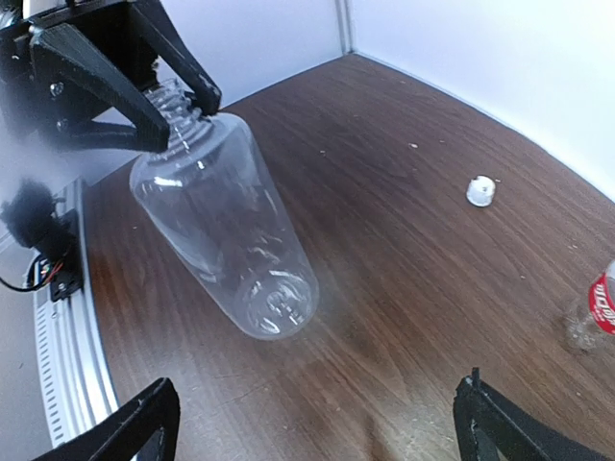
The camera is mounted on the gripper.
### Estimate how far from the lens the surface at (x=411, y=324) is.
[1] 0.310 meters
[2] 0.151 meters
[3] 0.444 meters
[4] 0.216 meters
1

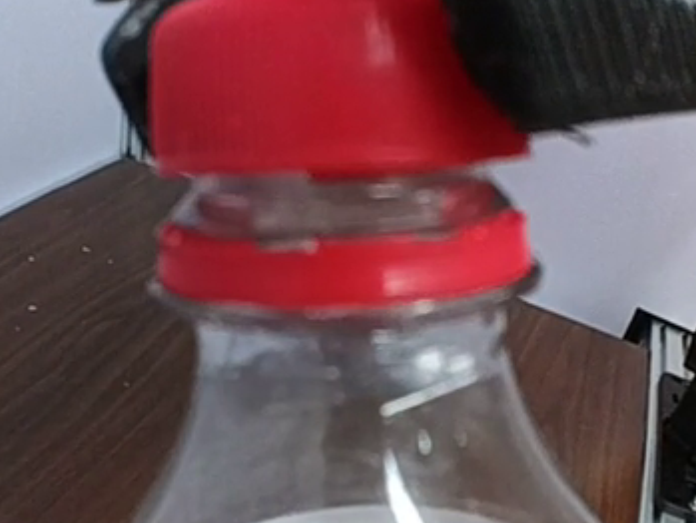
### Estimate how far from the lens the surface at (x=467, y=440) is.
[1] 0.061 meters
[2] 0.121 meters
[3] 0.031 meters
1

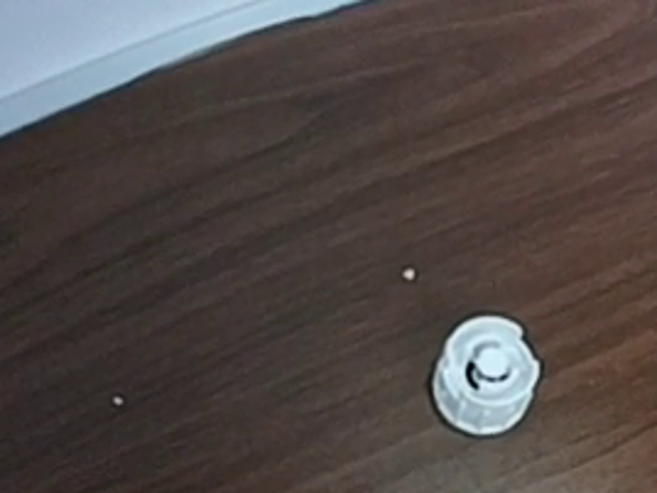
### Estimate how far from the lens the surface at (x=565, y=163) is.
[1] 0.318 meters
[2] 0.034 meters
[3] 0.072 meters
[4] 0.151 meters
1

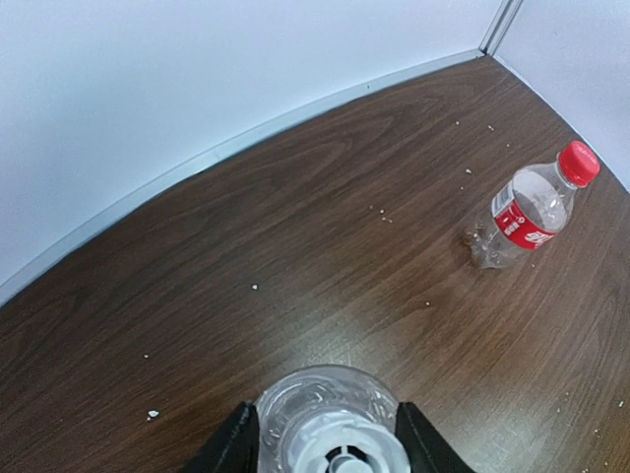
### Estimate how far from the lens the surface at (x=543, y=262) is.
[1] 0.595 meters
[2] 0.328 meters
2

